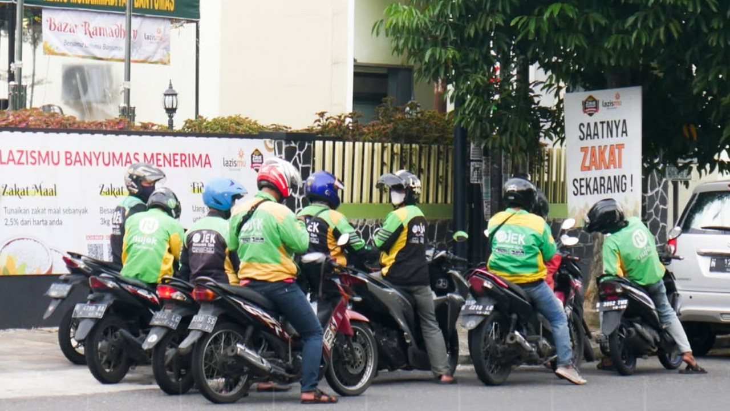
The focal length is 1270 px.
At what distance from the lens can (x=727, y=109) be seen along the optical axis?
13391 mm

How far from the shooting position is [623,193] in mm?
14164

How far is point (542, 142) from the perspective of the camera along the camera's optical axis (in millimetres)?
17031

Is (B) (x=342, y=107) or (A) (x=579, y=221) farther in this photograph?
(B) (x=342, y=107)

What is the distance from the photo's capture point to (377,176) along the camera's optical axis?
15875 mm

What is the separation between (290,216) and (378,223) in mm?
6341

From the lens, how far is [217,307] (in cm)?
938

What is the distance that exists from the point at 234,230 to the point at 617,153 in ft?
19.5

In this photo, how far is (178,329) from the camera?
9977 millimetres

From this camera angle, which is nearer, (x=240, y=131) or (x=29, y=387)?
(x=29, y=387)

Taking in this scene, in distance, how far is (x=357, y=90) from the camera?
951 inches

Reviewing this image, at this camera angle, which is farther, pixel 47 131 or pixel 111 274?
pixel 47 131

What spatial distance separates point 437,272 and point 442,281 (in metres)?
0.09

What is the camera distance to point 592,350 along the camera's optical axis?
12094 mm

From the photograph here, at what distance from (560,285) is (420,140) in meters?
4.86

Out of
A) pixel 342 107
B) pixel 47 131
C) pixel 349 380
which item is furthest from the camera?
pixel 342 107

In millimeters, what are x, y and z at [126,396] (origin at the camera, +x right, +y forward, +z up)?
(-1854, 9875, -1482)

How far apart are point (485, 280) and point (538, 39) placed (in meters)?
3.84

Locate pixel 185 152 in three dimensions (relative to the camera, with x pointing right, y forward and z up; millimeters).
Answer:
(-2049, 14477, 607)

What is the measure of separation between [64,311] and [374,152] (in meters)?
4.29

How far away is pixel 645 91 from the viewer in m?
14.9

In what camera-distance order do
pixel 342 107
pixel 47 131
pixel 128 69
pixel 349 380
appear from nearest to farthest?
1. pixel 349 380
2. pixel 47 131
3. pixel 128 69
4. pixel 342 107

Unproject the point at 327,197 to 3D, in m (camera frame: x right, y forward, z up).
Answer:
(-0.32, 10.74, 0.07)
